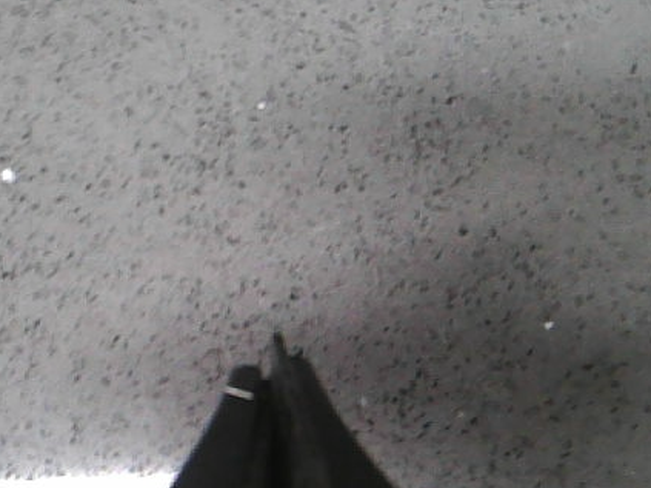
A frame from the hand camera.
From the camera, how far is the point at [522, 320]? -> Close to 23.6 centimetres.
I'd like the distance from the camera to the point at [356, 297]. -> Approximately 23.5 centimetres.
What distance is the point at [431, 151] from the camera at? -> Looks like 24.1 centimetres.
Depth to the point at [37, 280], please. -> It's 23.0 centimetres away.
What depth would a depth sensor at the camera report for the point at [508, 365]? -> 23.5 centimetres from the camera.
